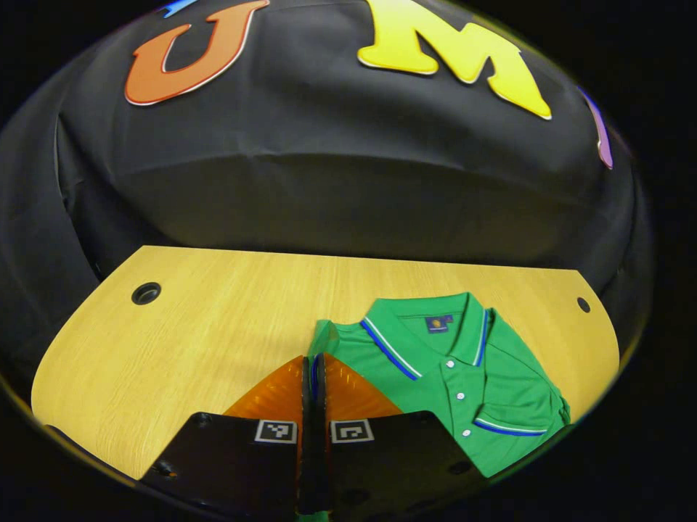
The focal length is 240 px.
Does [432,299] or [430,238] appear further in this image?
[430,238]

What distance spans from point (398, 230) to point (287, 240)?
0.174 metres

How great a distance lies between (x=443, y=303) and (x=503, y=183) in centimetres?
23.2

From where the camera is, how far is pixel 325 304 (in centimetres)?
27.4

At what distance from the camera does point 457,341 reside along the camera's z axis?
22.7 centimetres

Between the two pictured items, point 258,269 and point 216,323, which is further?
point 258,269

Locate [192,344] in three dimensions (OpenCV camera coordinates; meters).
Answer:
(-0.163, 0.103, 0.192)

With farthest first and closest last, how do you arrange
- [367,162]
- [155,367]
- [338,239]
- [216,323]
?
[338,239] > [367,162] > [216,323] > [155,367]

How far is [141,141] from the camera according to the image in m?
0.217

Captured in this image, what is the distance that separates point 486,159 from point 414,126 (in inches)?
4.76

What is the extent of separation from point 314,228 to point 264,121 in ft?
0.637

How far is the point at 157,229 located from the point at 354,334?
1.367ft

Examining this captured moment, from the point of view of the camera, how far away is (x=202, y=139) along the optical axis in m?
0.243

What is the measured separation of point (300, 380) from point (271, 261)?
0.263 meters

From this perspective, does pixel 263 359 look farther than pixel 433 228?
No

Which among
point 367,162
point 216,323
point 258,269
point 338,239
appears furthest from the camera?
point 338,239

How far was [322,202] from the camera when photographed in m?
0.318

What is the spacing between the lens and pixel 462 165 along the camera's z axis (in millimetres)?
275

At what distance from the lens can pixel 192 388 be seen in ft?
0.488

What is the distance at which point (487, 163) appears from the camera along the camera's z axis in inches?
10.55

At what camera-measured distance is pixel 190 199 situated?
0.300 metres

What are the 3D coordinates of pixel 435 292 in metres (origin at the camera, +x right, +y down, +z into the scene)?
(0.124, 0.049, 0.309)

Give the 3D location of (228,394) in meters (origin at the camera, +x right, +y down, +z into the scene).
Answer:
(-0.102, 0.137, 0.154)
